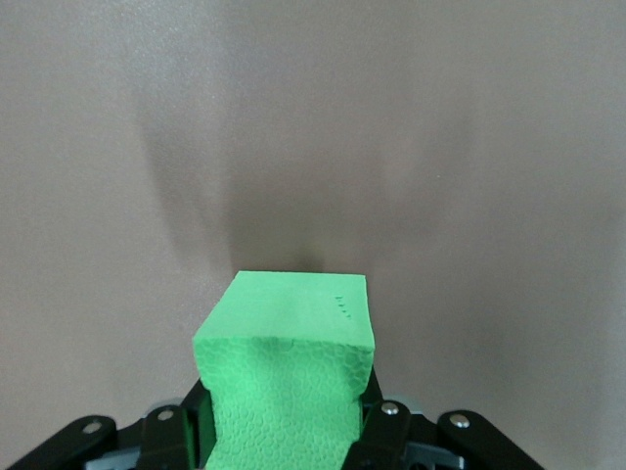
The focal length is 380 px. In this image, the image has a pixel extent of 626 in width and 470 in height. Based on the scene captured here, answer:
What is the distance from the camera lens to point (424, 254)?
0.188m

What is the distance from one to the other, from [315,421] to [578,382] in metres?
0.181

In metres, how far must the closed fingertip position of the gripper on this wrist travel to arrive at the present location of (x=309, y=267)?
0.050

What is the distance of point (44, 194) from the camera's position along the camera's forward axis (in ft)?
0.538

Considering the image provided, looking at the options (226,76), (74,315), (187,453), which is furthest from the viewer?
(74,315)

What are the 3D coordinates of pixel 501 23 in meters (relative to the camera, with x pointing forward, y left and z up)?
(0.163, -0.081, 0.093)

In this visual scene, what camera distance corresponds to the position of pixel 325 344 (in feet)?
0.394

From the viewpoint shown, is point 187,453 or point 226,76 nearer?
point 187,453

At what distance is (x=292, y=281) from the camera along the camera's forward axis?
0.539 feet

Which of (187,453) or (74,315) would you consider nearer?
(187,453)

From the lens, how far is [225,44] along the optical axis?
0.509ft

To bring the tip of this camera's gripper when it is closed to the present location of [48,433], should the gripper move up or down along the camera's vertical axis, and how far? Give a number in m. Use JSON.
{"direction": "down", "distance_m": 0.042}

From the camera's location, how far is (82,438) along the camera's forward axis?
0.328 ft

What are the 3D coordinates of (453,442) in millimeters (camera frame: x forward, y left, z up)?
(99, -36, -54)

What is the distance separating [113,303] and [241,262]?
64 millimetres

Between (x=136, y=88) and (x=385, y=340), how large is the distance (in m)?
0.166

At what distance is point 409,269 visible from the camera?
18.9 centimetres

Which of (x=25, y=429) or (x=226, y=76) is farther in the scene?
(x=25, y=429)

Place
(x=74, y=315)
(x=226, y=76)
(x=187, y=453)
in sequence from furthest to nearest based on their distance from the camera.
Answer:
(x=74, y=315) > (x=226, y=76) > (x=187, y=453)

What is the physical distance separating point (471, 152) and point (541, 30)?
59 millimetres

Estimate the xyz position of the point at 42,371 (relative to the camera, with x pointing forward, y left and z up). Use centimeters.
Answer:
(18.5, 13.5, -6.7)

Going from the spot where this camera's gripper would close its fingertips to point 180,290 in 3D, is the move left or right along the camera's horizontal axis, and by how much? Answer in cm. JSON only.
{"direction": "left", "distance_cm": 5.4}

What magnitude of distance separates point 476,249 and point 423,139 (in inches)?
2.46

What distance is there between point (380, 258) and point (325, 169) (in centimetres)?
5.1

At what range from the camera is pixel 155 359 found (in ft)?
0.622

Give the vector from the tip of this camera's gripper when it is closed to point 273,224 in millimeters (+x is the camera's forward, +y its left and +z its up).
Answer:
(13, 9, 65)

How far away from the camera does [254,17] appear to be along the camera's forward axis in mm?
153
